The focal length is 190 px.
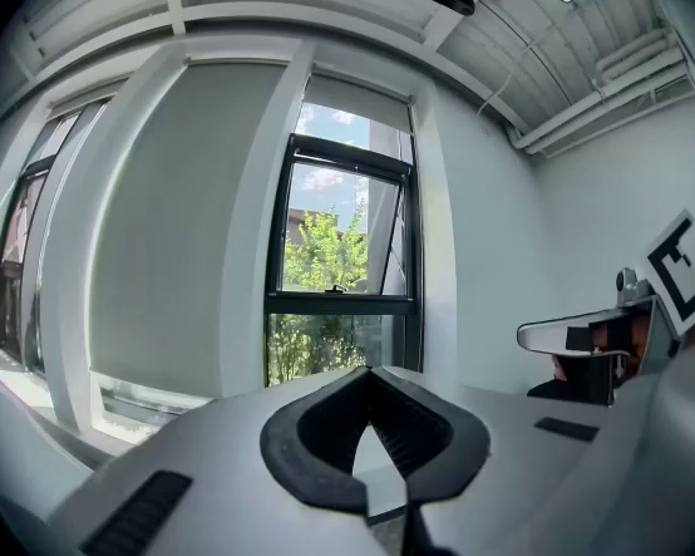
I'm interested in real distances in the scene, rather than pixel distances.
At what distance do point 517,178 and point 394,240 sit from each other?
123.1cm

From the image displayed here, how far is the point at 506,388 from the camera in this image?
838 mm

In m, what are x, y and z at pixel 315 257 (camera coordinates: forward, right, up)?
(1.119, -0.190, 0.118)

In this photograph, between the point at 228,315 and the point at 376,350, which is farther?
the point at 376,350

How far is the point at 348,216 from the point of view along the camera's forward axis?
1.13 m

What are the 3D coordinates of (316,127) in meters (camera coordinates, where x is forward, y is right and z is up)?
(1.037, -0.219, 0.971)

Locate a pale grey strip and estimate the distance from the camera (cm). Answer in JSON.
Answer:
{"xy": [356, 103], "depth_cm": 93.5}

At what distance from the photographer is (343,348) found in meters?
1.06

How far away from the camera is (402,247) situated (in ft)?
3.55

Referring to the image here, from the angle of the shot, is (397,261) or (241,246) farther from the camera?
(397,261)

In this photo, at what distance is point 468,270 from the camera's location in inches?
30.87

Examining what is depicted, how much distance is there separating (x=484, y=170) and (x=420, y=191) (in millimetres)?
490

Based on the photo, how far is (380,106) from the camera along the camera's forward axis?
98.6 centimetres

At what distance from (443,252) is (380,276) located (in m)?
0.51

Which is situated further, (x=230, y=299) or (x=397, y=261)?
(x=397, y=261)

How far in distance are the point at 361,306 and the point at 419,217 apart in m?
0.59

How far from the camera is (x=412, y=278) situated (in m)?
0.99

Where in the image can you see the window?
[343,281]

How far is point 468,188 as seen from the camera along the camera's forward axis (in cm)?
84.9
